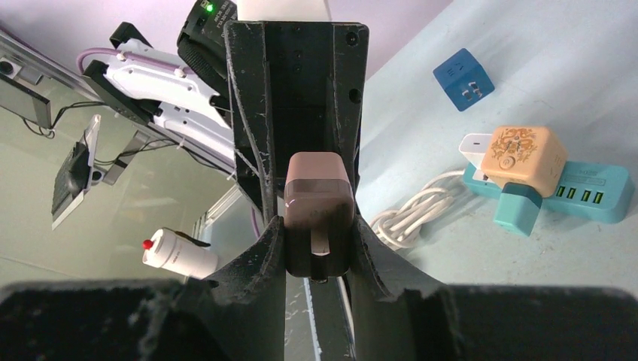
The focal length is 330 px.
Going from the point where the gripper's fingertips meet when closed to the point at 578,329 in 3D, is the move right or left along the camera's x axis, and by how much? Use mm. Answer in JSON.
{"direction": "right", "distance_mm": 25}

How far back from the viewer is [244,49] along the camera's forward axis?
17.7 centimetres

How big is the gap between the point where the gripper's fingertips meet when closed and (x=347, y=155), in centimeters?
4.5

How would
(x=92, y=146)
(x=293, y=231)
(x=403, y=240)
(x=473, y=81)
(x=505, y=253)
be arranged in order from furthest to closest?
(x=92, y=146) → (x=473, y=81) → (x=403, y=240) → (x=505, y=253) → (x=293, y=231)

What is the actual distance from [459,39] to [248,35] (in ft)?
1.830

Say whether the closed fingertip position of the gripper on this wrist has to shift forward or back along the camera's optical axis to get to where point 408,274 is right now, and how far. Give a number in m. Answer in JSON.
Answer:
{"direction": "back", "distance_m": 0.070}

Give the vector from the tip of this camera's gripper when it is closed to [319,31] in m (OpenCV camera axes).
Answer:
(-0.001, -0.107, 0.042)

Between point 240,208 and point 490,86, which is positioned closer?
point 490,86

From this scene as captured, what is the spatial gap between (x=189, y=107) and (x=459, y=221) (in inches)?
14.70

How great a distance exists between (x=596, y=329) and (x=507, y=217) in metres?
0.330

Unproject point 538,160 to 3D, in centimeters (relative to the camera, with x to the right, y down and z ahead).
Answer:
(20.5, -1.9, 30.3)

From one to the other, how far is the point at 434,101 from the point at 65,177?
0.818 m

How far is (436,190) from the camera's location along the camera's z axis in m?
0.450

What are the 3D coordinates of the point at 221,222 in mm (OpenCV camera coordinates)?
(-297, 122, 958)

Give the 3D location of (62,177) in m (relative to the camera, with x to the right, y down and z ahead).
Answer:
(-0.623, -0.007, 0.771)

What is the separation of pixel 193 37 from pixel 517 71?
1.501 feet

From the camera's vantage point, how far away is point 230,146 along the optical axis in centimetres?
52.0

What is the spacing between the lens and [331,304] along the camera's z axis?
1.666 feet

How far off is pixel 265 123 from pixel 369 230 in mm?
89

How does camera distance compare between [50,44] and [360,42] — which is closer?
[360,42]

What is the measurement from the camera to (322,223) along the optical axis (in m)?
0.122

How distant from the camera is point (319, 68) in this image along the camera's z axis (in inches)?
7.83

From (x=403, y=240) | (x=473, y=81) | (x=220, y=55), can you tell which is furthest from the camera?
(x=473, y=81)

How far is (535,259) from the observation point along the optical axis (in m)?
0.345

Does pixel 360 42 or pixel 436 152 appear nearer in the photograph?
pixel 360 42

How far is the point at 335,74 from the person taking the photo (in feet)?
0.605

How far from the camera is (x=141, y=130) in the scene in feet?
2.669
